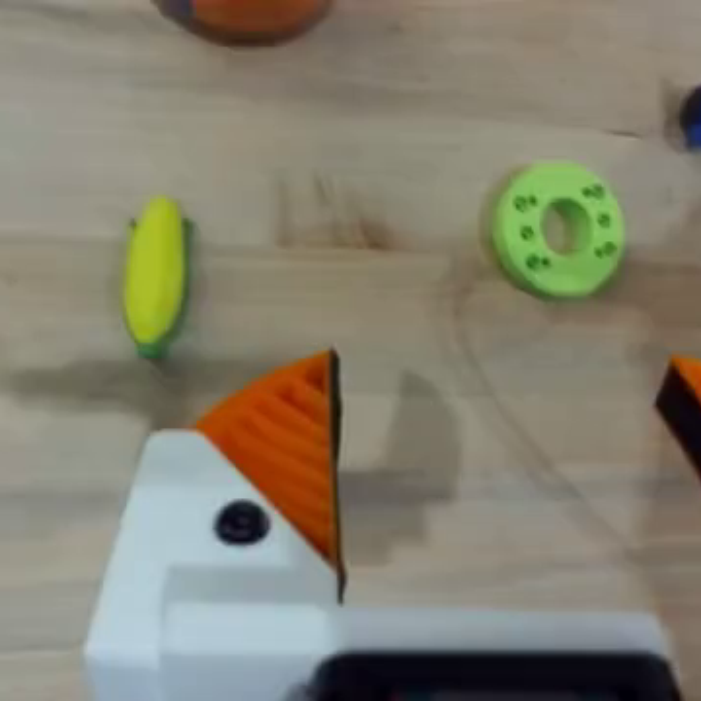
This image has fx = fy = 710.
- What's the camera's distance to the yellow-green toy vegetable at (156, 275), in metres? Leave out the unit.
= 0.391
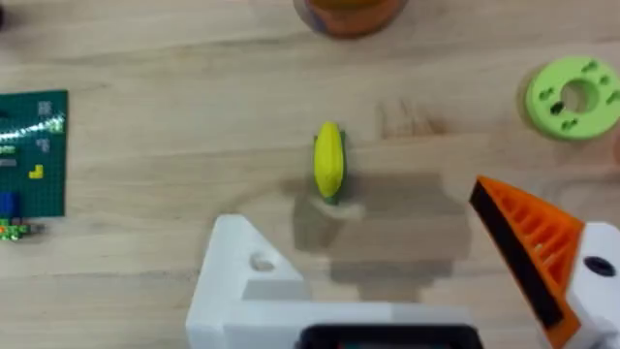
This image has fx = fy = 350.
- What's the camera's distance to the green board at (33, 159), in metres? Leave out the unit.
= 0.446
